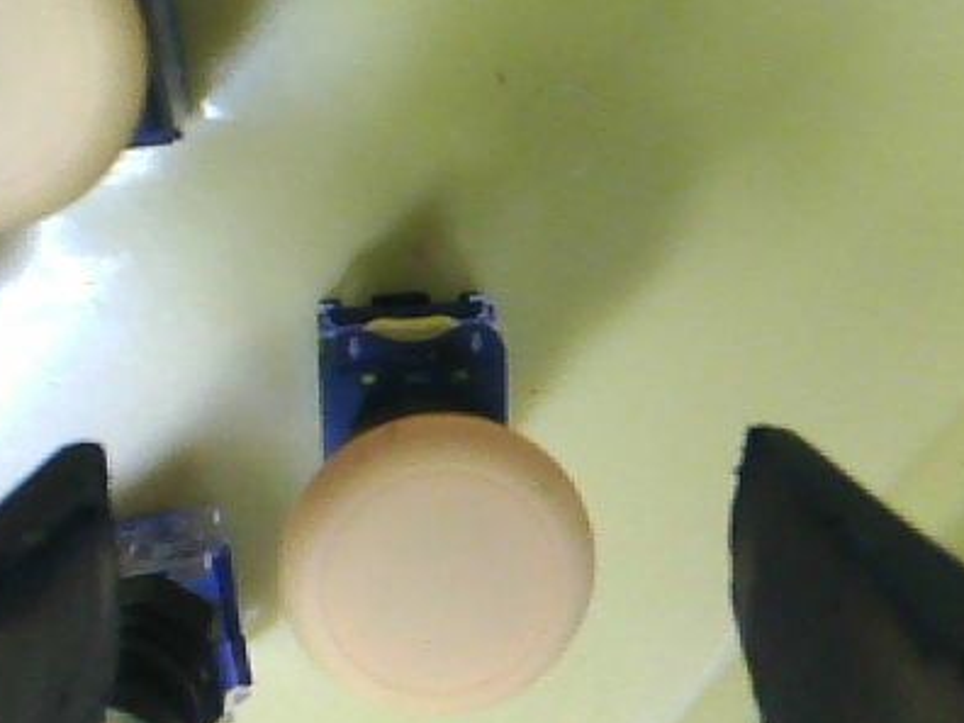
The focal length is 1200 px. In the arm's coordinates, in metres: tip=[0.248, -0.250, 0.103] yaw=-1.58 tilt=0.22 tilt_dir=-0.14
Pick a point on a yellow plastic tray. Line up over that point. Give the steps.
Yellow plastic tray: pixel (731, 8)
Where the gripper would land: (444, 433)
Gap right in the image: about 0.054 m
Gap up in the image: about 0.051 m
Image right, in the arm's axes = (cos(yaw), sin(yaw)) = (cos(-1.58), sin(-1.58)) = (-0.009, -1.000)
Image up, in the arm's axes = (-sin(yaw), cos(yaw)) = (1.000, -0.009)
Move = gap right * image right + gap up * image up = 0.054 * (-0.009, -1.000) + 0.051 * (1.000, -0.009) = (0.051, -0.054) m
Target = tip + move = (0.248, -0.250) + (0.051, -0.054) = (0.299, -0.304) m
Distance to move = sqrt(0.051^2 + (-0.054)^2) = 0.074 m
Already lined up (within 0.02 m)? 0.074 >= 0.02, so no
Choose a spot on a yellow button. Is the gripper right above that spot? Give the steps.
Yellow button: pixel (439, 544)
Where the gripper would land: (444, 433)
Gap right in the image: about -0.001 m
Gap up in the image: about -0.012 m
Image right, in the arm's axes = (cos(yaw), sin(yaw)) = (cos(-1.58), sin(-1.58)) = (-0.009, -1.000)
Image up, in the arm's axes = (-sin(yaw), cos(yaw)) = (1.000, -0.009)
Move = gap right * image right + gap up * image up = -0.001 * (-0.009, -1.000) + (-0.012) * (1.000, -0.009) = (-0.012, 0.001) m
Target = tip + move = (0.248, -0.250) + (-0.012, 0.001) = (0.236, -0.249) m
Distance to move = sqrt((-0.012)^2 + 0.001^2) = 0.012 m
Lined up (within 0.02 m)? 0.012 < 0.02, so yes
